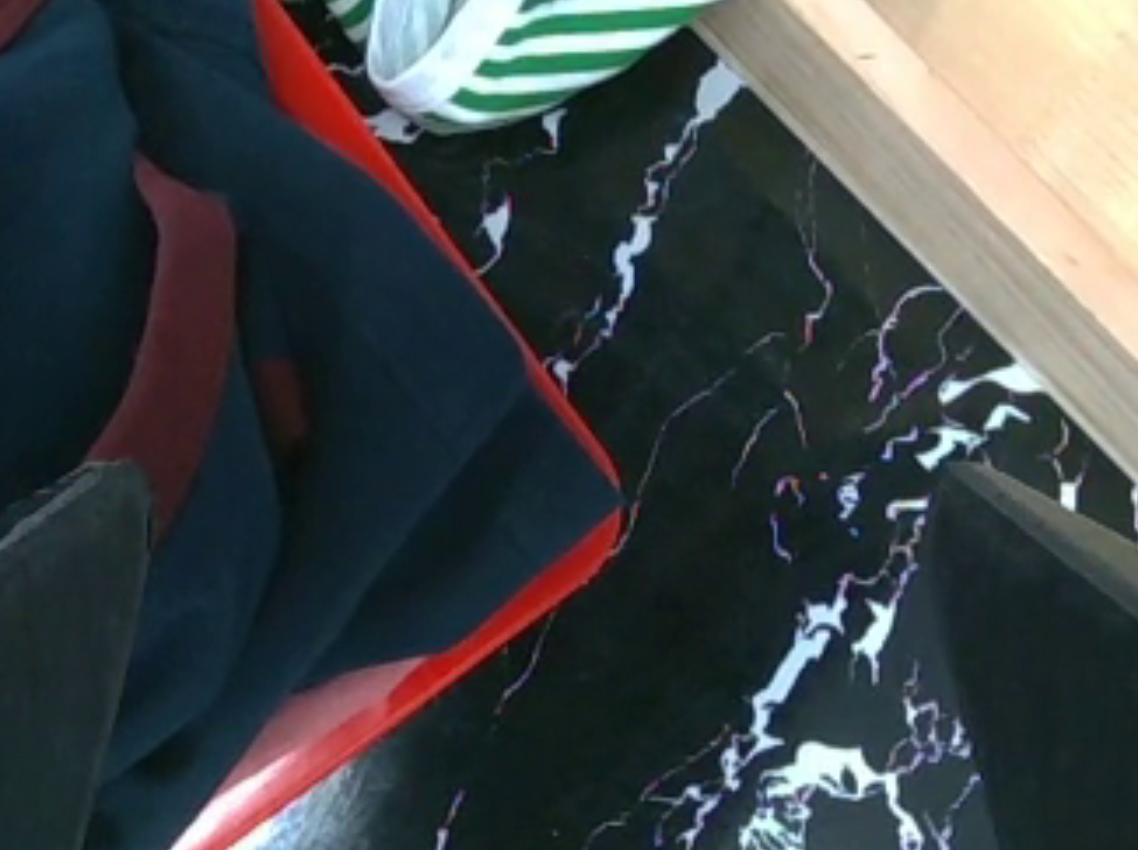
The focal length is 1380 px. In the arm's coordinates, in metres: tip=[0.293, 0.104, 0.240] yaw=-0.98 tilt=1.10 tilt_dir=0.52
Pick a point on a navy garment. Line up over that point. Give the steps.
Navy garment: pixel (432, 480)
Spot straight below the gripper: (462, 557)
Gap right in the image ≈ -0.007 m
Gap up in the image ≈ 0.013 m
Image right, in the arm's axes = (cos(yaw), sin(yaw)) = (cos(-0.98), sin(-0.98)) = (0.557, -0.830)
Image up, in the arm's axes = (-sin(yaw), cos(yaw)) = (0.830, 0.557)
Move = gap right · image right + gap up · image up = -0.007 · (0.557, -0.830) + 0.013 · (0.830, 0.557) = (0.007, 0.013) m
New position = tip + move = (0.293, 0.104) + (0.007, 0.013) = (0.300, 0.117) m
Distance to move = √(0.007² + 0.013²) = 0.015 m
Lined up before moving (within 0.02 m)? 0.015 < 0.02, so yes
